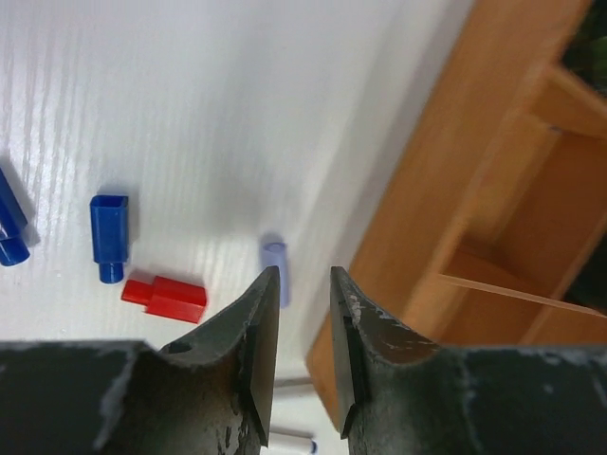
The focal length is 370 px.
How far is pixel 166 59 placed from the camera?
0.127 m

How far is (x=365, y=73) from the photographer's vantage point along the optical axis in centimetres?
15.2

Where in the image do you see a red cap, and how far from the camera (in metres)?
[171,299], 0.154 metres

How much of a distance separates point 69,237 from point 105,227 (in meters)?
0.019

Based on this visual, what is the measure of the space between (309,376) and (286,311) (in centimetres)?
5.1

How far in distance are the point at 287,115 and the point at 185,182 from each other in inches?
1.92

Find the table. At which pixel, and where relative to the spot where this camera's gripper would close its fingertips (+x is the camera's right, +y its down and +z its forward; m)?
(190, 95), offset (-0.041, -0.067, -0.015)

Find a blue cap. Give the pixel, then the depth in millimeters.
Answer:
(109, 232), 134 millimeters

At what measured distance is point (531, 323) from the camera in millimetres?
189

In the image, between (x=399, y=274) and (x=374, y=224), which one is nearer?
(x=399, y=274)

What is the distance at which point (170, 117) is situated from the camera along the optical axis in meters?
0.135

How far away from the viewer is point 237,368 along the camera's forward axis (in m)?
0.063

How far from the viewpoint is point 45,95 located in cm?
12.0

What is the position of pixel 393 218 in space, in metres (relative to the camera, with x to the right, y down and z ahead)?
(0.038, -0.004, 0.170)

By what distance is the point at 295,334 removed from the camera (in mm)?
197

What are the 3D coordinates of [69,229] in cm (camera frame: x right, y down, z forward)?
(-9.1, 0.1, 13.9)

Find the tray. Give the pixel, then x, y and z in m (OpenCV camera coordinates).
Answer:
[474,171], at (0.061, -0.021, 0.136)

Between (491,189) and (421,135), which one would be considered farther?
(491,189)

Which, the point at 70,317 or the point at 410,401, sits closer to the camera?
the point at 410,401

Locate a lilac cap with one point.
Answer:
(276,261)

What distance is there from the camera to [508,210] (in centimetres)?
20.8

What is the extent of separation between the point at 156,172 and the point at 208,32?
5.4 cm
